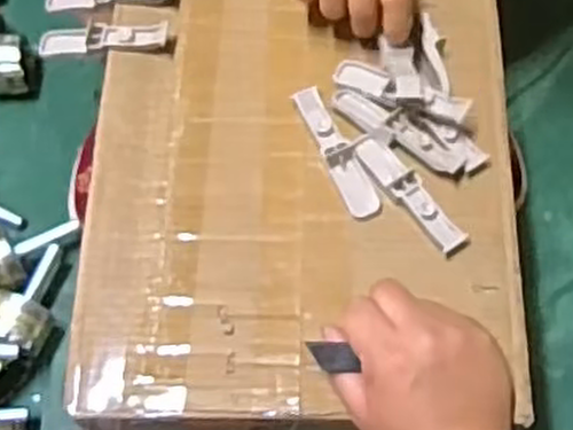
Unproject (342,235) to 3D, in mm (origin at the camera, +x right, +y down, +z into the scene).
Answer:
(36, 13, 561)

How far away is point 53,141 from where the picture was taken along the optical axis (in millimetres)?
960

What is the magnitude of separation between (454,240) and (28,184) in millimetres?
546

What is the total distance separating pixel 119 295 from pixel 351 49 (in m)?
0.240

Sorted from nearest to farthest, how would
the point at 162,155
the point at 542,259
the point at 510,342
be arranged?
the point at 510,342, the point at 162,155, the point at 542,259

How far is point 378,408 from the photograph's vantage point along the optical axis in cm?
47.6

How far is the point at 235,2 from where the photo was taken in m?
0.641

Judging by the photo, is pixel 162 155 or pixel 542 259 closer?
pixel 162 155

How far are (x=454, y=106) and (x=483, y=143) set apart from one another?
39 mm

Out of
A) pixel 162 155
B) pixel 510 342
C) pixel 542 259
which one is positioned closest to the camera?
pixel 510 342

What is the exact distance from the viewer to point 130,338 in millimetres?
532

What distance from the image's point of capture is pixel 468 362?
1.560 ft

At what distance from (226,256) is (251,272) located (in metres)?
0.020

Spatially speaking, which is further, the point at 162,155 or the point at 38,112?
the point at 38,112

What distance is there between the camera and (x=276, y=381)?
0.515m

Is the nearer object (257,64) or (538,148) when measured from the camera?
(257,64)

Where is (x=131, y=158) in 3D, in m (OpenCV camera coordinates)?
(-0.103, -0.037, 0.590)

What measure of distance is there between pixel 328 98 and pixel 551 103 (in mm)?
455

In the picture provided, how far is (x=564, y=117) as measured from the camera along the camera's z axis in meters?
0.968

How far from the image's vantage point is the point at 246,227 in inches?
22.40

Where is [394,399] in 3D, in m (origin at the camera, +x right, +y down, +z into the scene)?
(0.059, 0.100, 0.470)

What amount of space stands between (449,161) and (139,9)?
0.251 metres

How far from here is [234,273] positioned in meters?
0.554
